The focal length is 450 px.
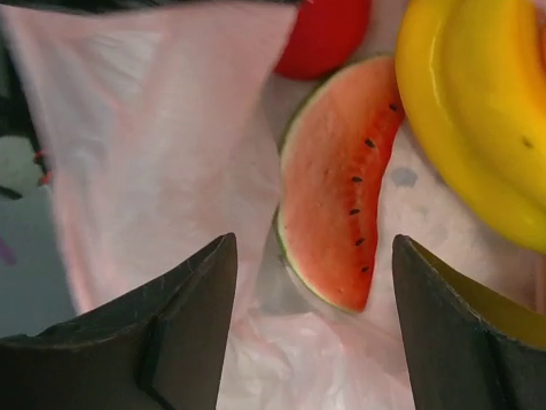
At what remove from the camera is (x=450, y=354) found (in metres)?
0.08

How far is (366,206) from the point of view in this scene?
10.24 inches

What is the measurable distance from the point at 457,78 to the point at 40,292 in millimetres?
320

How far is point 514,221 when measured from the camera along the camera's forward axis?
0.21m

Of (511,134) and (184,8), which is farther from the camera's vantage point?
(511,134)

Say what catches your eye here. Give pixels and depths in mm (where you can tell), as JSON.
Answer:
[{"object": "red apple", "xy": [332, 18]}, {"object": "watermelon slice", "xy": [337, 185], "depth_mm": 257}]

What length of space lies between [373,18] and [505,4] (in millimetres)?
99

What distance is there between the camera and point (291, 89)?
27.8 centimetres

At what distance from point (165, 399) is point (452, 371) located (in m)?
0.05

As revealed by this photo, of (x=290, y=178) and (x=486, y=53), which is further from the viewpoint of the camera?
(x=290, y=178)

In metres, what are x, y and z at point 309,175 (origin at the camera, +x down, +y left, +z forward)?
(-0.017, -0.021, 0.256)

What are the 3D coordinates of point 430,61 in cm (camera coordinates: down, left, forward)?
(-6.9, -7.5, 20.8)

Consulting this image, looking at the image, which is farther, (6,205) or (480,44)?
(6,205)

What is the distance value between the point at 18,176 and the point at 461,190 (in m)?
0.30

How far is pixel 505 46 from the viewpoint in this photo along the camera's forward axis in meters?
0.18

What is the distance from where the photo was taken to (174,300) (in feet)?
0.31

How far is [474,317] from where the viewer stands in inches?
3.04

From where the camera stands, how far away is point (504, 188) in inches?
8.09
